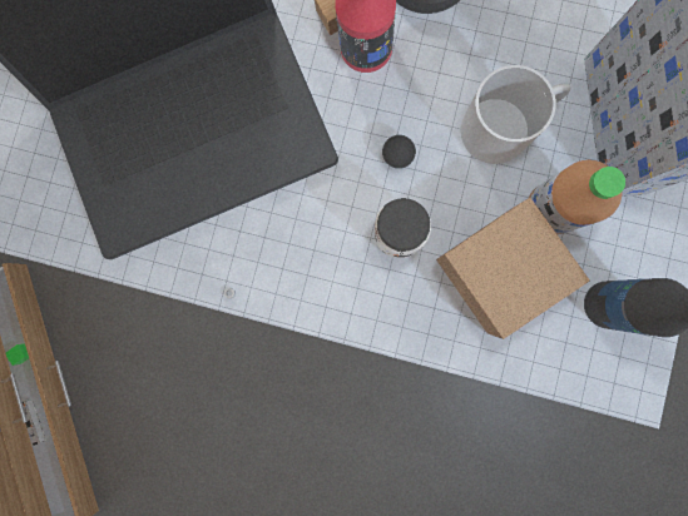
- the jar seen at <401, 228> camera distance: 633 mm
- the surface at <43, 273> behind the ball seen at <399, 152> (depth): 932 mm
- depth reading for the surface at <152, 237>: 738 mm
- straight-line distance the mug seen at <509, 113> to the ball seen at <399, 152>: 161 mm
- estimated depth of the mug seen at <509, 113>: 734 mm
